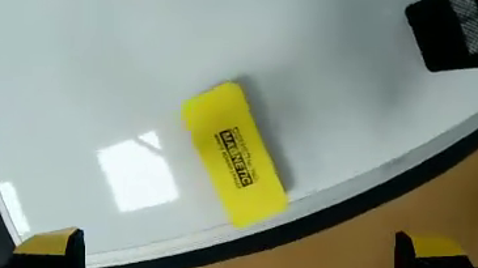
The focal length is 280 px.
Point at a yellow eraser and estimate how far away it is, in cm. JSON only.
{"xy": [228, 143], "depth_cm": 20.3}
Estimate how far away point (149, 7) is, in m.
0.220
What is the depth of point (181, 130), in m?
0.228
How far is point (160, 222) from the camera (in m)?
0.232
